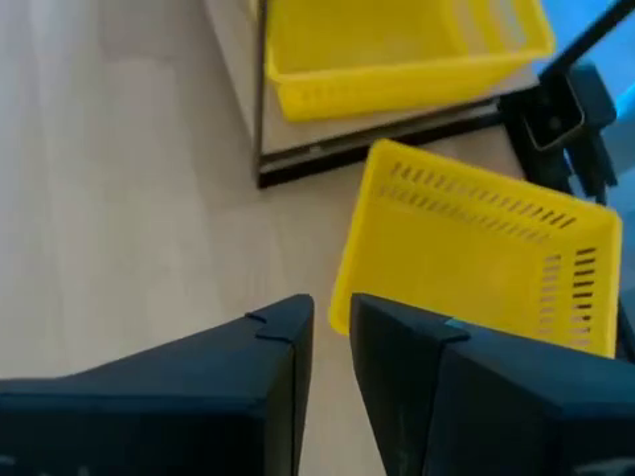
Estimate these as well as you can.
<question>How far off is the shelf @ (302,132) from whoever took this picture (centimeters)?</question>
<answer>28.1</answer>
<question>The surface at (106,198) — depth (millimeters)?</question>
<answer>289</answer>
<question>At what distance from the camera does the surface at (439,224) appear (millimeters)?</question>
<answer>317</answer>
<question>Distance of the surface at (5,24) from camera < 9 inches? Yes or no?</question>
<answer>No</answer>
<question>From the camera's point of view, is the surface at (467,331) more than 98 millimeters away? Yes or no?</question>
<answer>No</answer>
